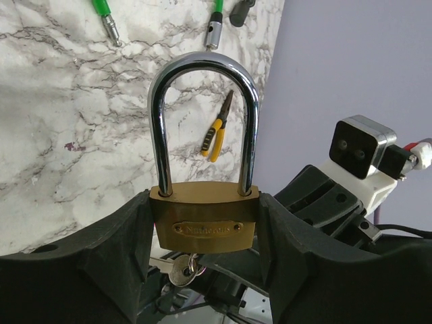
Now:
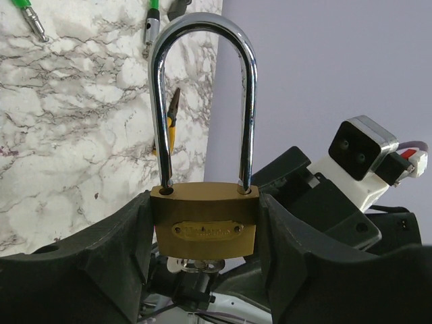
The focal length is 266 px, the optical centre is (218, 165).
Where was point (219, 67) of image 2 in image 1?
[273, 69]
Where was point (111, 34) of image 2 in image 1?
[175, 37]
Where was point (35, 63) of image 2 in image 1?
[108, 66]
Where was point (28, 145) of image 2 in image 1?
[94, 141]
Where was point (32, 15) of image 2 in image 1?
[110, 22]
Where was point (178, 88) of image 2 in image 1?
[231, 90]
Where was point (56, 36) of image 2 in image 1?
[128, 40]
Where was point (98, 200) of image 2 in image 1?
hidden
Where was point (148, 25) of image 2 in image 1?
[211, 28]
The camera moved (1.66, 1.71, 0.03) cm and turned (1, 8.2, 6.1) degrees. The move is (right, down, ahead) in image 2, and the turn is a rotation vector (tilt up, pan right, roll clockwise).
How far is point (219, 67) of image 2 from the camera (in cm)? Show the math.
In image 1: (273, 69)
Lens distortion: small
With the camera's turn undone = (273, 69) rotated by (-1, -8.2, -6.1) degrees = (224, 73)
Shift in y = 73 - 67 = 6 px, too small to triangulate
Depth by eye ~ 80.2 cm
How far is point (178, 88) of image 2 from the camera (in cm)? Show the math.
In image 1: (231, 90)
Lens distortion: small
With the camera's turn undone = (231, 90) rotated by (-1, -8.2, -6.1) degrees = (185, 96)
Shift in y = 96 - 88 = 8 px, too small to triangulate
Depth by eye ~ 58.0 cm
